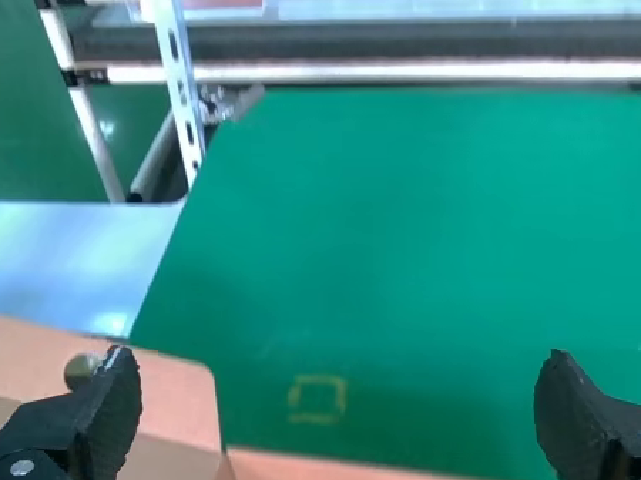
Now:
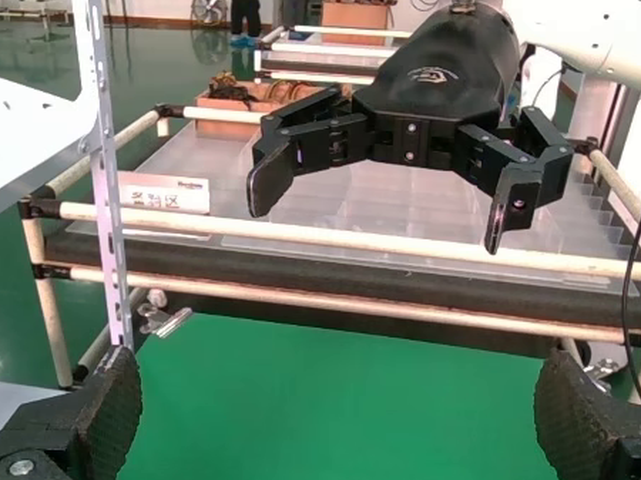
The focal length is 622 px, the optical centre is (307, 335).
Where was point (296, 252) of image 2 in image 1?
[371, 14]
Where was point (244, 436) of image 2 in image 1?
[365, 211]
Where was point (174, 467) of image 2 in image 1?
[291, 253]
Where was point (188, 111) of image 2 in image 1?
out of view
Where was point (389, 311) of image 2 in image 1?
[492, 72]
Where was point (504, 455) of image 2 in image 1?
out of view
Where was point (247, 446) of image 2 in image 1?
[372, 222]
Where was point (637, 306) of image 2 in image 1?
out of view
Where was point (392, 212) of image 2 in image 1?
out of view
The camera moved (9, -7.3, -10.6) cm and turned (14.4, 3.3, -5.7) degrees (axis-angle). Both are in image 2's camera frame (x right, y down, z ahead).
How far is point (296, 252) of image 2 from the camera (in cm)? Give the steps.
Same point in image 1: (371, 14)
Lens distortion: small
With the camera's turn undone = (371, 14) rotated by (-14.4, -3.3, 5.7) degrees = (352, 199)
Shift in x = 352 - 296 = 56 px
Pixels from centre = 352 - 307 = 45 px
Depth = (focal length * move right - pixels from centre * move ahead) / shift = (622 * 9 - 45 * (-10.6)) / 56 = (5598 - (-477)) / 56 = 6075 / 56 = 108.5 cm
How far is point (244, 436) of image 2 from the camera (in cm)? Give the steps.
Same point in image 1: (365, 211)
Lens distortion: small
With the camera's turn undone = (365, 211) rotated by (-14.4, -3.3, 5.7) degrees = (332, 373)
Shift in x = 332 - 244 = 88 px
Pixels from centre = 332 - 307 = 25 px
Depth = (focal length * move right - pixels from centre * move ahead) / shift = (622 * 9 - 25 * (-10.6)) / 88 = (5598 - (-265)) / 88 = 5863 / 88 = 66.6 cm
